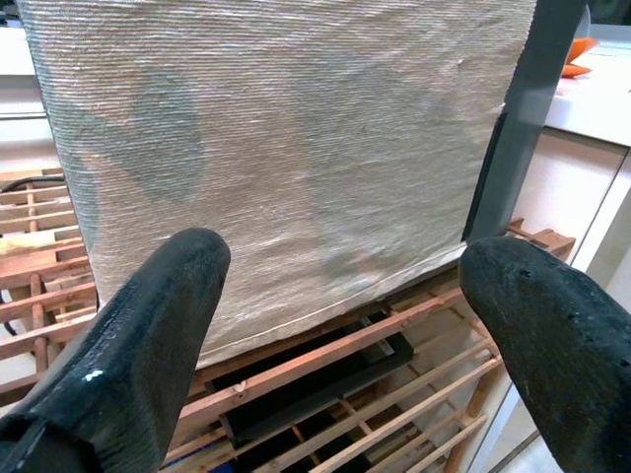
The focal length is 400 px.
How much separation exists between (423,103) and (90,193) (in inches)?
7.78

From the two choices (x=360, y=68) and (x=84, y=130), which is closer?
(x=84, y=130)

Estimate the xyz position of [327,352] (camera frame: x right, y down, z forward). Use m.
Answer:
(0.009, 0.090, 0.298)

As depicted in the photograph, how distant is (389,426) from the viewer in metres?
0.447

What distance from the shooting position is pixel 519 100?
32.2 centimetres

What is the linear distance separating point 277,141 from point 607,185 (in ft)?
1.423

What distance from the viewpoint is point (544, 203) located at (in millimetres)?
514

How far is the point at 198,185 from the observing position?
0.195 m

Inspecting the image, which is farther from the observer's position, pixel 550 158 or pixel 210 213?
pixel 550 158

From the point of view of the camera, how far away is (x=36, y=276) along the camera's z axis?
1.146ft

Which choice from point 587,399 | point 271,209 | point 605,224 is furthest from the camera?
point 605,224

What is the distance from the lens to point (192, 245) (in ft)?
0.286

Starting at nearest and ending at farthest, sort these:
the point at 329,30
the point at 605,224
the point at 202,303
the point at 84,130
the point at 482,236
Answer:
1. the point at 202,303
2. the point at 84,130
3. the point at 329,30
4. the point at 482,236
5. the point at 605,224

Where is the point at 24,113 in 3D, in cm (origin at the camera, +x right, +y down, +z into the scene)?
(-39.1, -16.1, 53.0)

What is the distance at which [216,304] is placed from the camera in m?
0.097

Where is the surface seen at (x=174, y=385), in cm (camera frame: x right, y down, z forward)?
(-2.6, 2.8, 7.2)

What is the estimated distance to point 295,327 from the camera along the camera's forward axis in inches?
10.92

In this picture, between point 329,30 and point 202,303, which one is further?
point 329,30

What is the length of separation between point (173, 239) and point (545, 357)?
7.8 centimetres

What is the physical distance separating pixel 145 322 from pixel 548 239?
536 millimetres

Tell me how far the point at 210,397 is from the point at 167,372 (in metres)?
0.199

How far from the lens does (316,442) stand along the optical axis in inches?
16.73

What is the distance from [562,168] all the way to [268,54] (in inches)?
17.62
